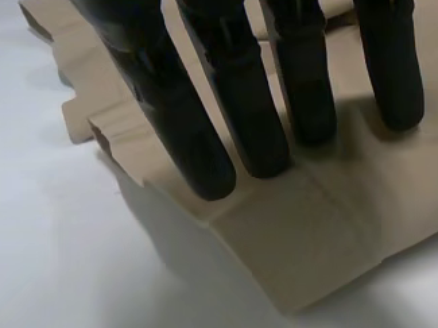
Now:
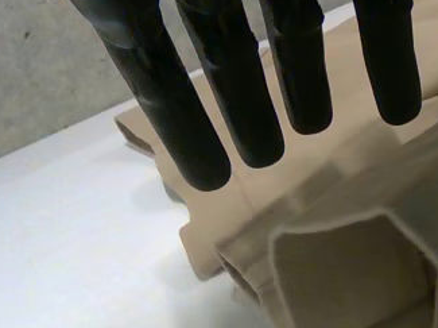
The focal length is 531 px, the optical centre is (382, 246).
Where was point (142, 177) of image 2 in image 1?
[38, 62]
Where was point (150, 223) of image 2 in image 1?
[41, 104]
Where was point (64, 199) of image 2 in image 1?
out of view
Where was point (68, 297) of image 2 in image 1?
out of view
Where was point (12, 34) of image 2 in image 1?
out of view
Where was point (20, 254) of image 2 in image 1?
out of view
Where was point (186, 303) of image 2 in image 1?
[63, 173]
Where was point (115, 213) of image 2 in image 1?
[8, 90]
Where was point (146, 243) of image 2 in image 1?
[34, 120]
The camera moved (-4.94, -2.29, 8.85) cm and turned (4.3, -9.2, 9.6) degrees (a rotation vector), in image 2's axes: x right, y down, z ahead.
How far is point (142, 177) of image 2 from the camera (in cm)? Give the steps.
Same point in image 1: (38, 62)
Lens distortion: too large to triangulate
Depth ~ 45.4 cm
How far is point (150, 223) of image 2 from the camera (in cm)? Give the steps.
Same point in image 1: (41, 104)
Lens distortion: too large to triangulate
Depth ~ 39.2 cm
